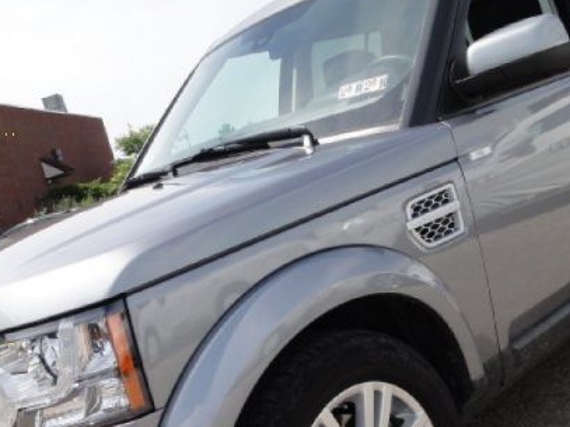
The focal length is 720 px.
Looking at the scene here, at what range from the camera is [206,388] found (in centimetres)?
151

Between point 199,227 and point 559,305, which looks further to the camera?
point 559,305

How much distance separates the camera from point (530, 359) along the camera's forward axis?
2317 mm

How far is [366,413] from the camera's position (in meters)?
1.78

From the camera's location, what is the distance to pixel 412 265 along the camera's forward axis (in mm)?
1958

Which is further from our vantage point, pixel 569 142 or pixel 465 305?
pixel 569 142

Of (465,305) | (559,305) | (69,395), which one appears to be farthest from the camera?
(559,305)

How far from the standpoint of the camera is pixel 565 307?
2.49 meters

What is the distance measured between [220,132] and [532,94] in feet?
3.79

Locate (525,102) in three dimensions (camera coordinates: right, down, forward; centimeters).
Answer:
(80, -37, 244)

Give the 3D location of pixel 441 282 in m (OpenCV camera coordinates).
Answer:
(0.44, 0.20, 2.03)

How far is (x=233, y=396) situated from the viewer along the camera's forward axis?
1528 mm

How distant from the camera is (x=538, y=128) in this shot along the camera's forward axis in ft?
8.03

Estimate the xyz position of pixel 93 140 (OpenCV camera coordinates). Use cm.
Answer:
(-1077, -404, 4067)

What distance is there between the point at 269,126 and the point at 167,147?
612mm

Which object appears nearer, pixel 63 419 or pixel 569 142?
pixel 63 419

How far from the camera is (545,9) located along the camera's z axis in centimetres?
289

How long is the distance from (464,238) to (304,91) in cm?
84

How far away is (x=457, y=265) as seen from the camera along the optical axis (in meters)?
2.09

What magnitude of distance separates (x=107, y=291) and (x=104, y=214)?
711mm

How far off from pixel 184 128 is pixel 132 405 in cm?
177

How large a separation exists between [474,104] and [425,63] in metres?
0.20

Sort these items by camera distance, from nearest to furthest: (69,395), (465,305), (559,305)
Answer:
(69,395)
(465,305)
(559,305)
